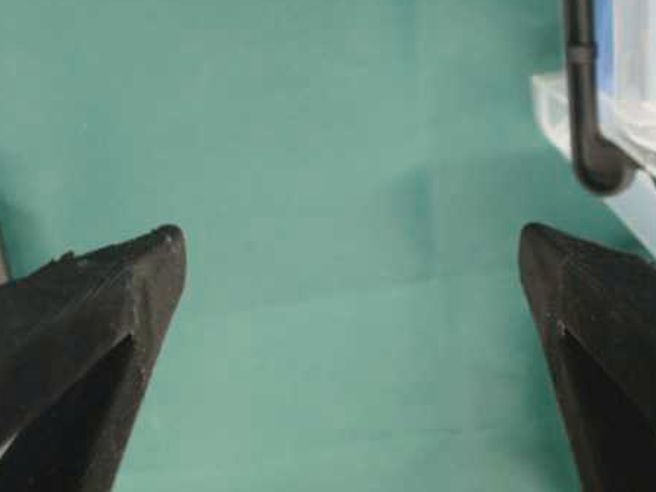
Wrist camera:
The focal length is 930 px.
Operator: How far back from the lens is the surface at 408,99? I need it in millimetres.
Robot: about 392 millimetres
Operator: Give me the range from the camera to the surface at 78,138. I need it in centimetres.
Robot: about 38.8 centimetres
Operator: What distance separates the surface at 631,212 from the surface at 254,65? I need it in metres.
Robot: about 0.164 metres
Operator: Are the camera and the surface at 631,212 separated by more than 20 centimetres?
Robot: yep
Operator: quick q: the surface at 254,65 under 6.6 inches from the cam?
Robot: nope
